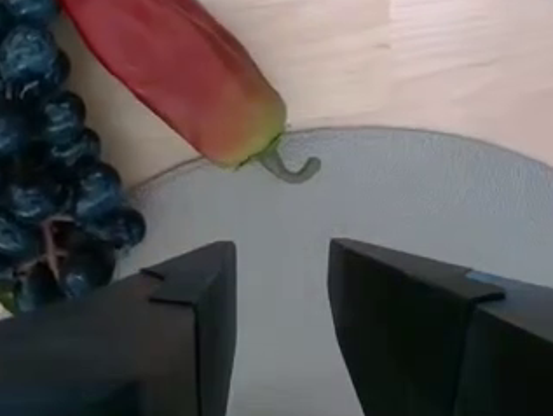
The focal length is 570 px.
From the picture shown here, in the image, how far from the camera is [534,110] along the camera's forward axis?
0.24 meters

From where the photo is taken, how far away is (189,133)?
0.20 m

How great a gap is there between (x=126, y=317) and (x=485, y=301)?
40 millimetres

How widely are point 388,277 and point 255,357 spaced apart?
0.20 metres

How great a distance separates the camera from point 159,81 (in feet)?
0.64

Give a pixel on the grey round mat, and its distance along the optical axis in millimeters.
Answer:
(464, 208), 257 millimeters

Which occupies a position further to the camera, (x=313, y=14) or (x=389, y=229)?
(x=389, y=229)

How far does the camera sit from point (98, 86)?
8.67 inches

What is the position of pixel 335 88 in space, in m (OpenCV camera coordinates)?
(0.024, -0.049, 0.231)

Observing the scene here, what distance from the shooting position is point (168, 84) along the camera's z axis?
195 mm

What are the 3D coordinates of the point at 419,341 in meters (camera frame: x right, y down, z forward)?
(0.018, 0.017, 0.076)

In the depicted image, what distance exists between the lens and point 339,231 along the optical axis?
25.5 cm

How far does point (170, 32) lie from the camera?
0.19 metres

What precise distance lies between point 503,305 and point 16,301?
0.20 metres

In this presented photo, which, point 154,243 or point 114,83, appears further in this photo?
point 154,243

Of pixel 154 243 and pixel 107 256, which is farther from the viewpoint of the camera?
pixel 154 243

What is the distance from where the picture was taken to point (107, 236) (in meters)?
0.22

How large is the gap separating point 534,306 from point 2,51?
173 millimetres
